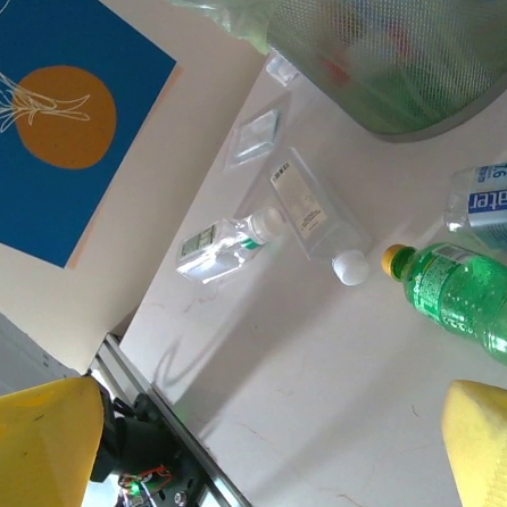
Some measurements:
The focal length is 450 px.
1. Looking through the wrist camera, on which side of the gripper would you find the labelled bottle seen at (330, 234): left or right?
right
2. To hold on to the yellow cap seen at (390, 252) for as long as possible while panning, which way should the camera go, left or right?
right
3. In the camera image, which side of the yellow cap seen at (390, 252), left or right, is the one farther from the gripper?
right
